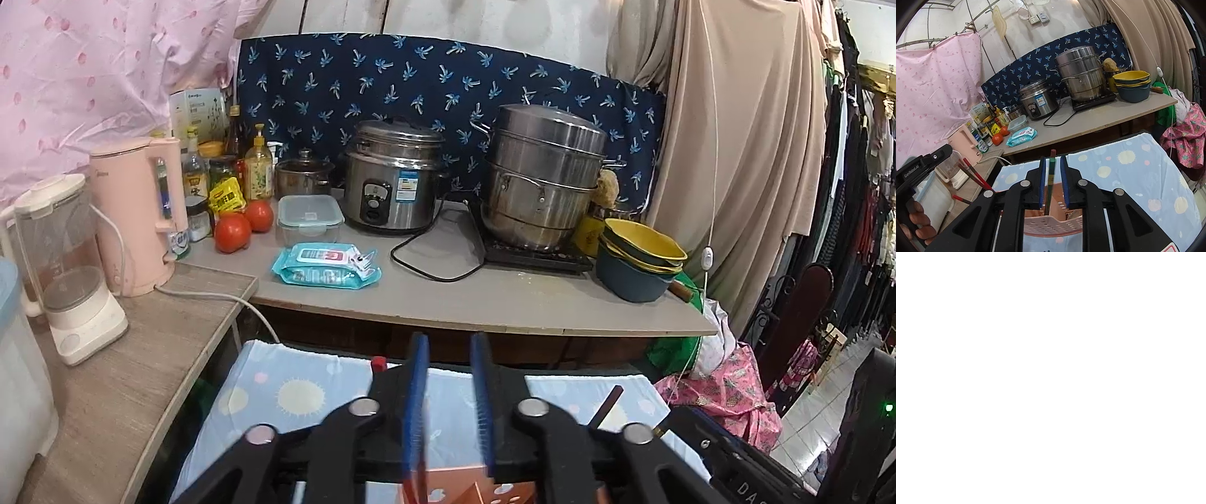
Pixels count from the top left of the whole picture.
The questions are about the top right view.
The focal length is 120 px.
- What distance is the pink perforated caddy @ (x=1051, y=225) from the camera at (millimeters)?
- 167 millimeters
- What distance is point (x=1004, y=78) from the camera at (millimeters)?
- 1010 millimeters
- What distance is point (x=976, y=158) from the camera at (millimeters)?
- 625 millimeters
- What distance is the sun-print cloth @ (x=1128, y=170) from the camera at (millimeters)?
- 288 millimeters
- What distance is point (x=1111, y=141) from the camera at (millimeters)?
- 433 millimeters
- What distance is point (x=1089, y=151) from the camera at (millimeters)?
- 434 millimeters
